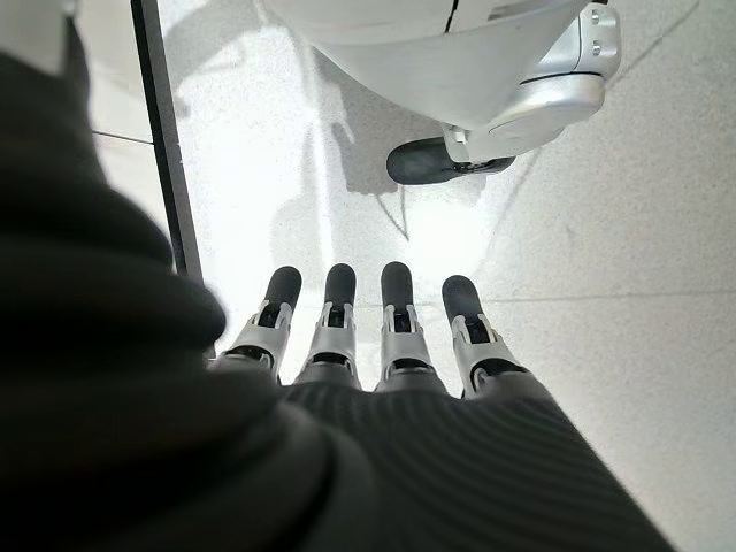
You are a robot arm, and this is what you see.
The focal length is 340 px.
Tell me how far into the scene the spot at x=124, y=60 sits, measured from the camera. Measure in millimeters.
447
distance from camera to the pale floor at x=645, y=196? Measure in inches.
18.9
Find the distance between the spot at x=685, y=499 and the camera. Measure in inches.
21.5
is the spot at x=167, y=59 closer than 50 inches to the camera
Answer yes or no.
yes
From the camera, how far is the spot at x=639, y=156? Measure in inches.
18.6
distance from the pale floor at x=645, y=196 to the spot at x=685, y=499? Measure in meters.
0.511
